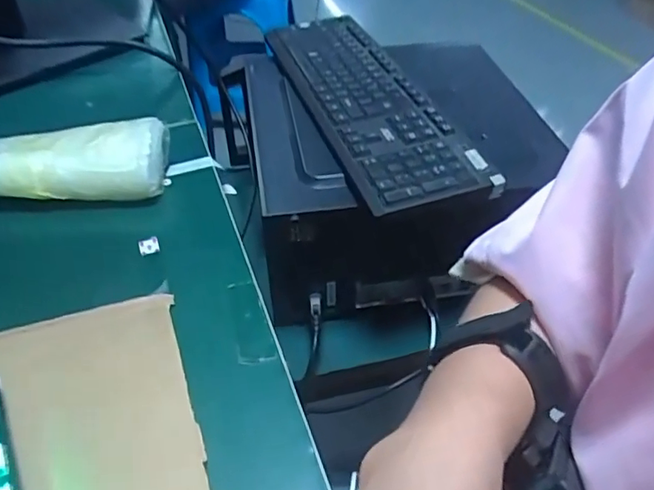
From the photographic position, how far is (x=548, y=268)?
25.9cm

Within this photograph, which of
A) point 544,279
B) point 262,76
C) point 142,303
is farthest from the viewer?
point 262,76

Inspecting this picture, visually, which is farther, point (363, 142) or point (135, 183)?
point (363, 142)

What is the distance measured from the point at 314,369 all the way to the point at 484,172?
27.9cm

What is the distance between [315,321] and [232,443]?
0.362 m

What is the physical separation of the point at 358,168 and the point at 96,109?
0.254 meters

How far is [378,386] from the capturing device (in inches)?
24.22

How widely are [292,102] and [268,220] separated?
0.219 meters

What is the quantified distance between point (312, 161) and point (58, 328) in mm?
339

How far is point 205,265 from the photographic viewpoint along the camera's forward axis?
330 mm

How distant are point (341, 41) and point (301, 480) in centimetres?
68.1

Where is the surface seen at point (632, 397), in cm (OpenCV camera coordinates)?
(12.4, 6.2, 22.4)

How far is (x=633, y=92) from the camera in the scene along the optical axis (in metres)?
0.236

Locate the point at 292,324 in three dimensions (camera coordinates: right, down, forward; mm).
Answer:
(-41, 96, 656)

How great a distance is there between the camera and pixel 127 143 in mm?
362

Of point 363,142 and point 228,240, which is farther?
point 363,142

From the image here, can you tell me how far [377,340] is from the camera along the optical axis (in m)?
0.638

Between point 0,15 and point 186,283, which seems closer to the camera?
point 186,283

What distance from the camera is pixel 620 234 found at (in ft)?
0.736

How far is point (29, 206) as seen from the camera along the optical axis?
37.2 centimetres

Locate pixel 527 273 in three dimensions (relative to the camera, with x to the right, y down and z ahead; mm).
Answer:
(97, 14, 265)

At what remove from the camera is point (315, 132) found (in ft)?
2.033

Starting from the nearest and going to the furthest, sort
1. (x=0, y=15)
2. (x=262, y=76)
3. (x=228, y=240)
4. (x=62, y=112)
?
1. (x=228, y=240)
2. (x=62, y=112)
3. (x=0, y=15)
4. (x=262, y=76)
